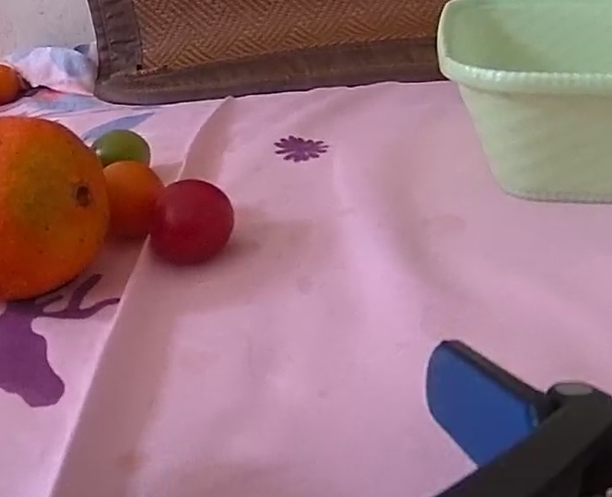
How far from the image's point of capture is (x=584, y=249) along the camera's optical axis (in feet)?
0.74

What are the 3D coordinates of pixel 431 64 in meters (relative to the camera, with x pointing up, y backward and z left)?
(0.114, -0.417, -0.081)

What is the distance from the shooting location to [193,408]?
0.18 m

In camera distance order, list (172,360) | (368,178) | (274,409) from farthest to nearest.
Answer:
(368,178) > (172,360) > (274,409)

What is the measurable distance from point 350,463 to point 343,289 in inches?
2.86

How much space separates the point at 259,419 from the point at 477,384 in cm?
7.8

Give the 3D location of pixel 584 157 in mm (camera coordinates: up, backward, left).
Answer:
(31, -239, -104)

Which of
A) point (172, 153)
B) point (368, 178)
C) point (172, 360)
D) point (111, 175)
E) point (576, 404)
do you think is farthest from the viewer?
point (172, 153)

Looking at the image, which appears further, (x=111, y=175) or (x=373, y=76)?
(x=373, y=76)

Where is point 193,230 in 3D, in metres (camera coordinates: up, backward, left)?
(0.006, -0.237, 0.039)

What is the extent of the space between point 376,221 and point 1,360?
0.465 feet

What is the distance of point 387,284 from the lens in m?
0.22

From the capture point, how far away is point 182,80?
440mm

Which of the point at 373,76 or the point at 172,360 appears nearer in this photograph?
the point at 172,360

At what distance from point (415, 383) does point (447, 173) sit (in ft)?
0.42

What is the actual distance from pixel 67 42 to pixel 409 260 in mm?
413

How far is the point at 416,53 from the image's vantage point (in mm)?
430

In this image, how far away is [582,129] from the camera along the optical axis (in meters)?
0.23

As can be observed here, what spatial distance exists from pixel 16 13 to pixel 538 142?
0.45 metres

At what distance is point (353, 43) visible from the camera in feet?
1.48

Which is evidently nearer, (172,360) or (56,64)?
(172,360)

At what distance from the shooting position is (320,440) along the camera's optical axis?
0.17 m

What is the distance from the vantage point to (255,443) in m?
0.17
